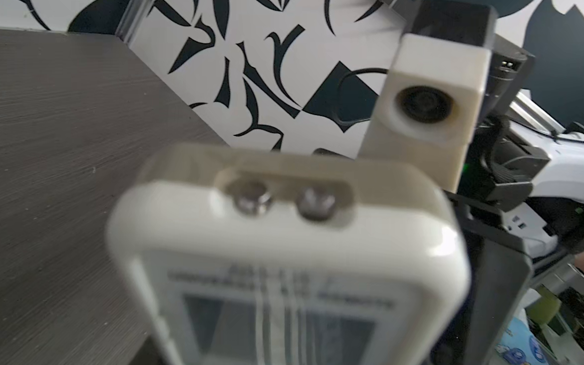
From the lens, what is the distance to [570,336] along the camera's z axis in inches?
45.56

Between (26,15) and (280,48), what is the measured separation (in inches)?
19.69

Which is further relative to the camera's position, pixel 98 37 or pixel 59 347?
pixel 98 37

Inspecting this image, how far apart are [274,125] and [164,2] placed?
0.40 m

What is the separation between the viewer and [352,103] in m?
0.73

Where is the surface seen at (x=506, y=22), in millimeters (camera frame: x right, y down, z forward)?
(393, -277, 608)

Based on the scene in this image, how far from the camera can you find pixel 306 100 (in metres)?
0.75

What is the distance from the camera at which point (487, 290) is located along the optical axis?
13.7cm

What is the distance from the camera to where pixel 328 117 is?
751mm

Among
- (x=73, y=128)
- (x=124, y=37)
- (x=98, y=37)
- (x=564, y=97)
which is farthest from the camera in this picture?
(x=124, y=37)

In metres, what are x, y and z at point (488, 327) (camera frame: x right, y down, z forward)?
(0.070, 0.047, 0.132)

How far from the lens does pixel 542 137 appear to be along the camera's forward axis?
31.2 cm

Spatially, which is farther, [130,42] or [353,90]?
[130,42]

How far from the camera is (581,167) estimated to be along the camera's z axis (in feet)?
1.09

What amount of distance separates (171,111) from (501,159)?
62.4 centimetres

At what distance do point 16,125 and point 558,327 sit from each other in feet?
4.95

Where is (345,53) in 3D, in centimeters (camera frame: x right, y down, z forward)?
(11.4, -26.1, 69.7)

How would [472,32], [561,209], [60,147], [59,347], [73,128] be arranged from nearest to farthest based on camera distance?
1. [472,32]
2. [59,347]
3. [561,209]
4. [60,147]
5. [73,128]

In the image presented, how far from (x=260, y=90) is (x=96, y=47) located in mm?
367

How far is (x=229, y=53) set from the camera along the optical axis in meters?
0.77

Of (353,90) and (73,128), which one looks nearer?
(73,128)

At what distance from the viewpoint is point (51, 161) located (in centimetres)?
43.1

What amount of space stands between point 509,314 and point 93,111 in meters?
0.60
